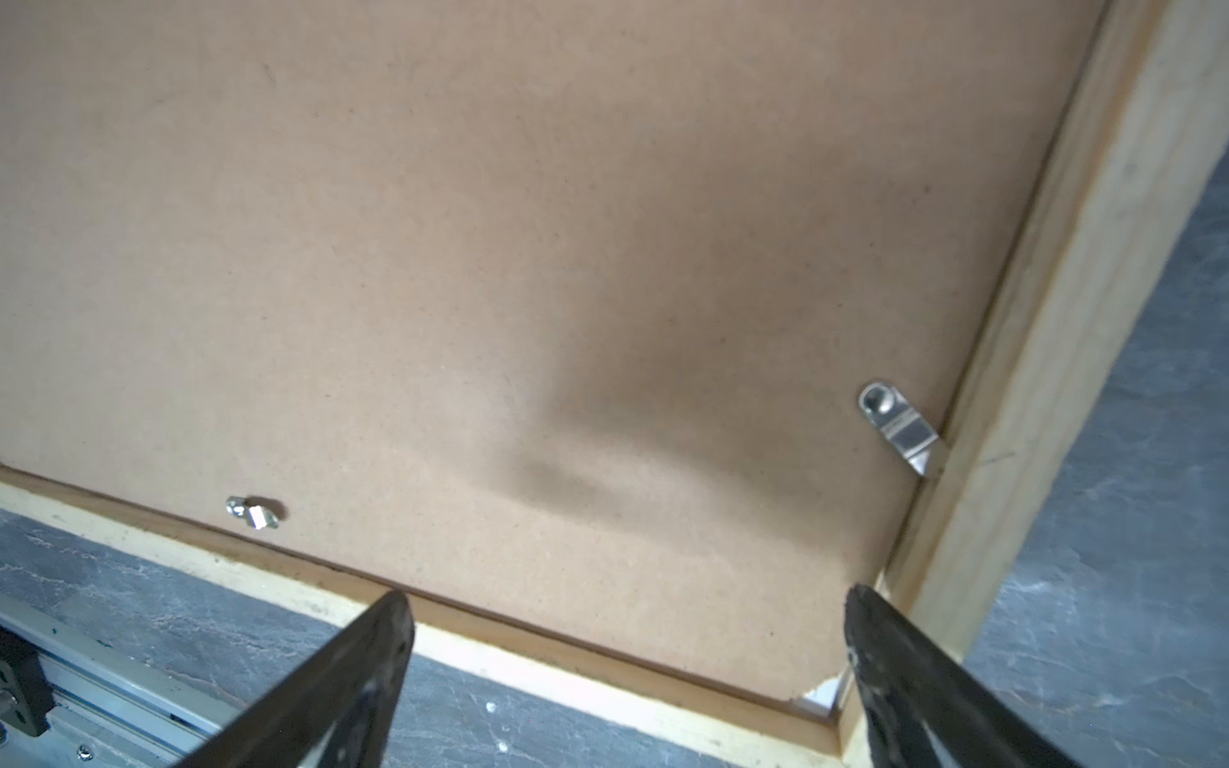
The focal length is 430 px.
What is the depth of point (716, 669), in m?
0.133
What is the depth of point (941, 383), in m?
0.096
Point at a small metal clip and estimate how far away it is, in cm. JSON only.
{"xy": [885, 406], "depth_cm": 10.0}
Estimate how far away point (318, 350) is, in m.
0.129
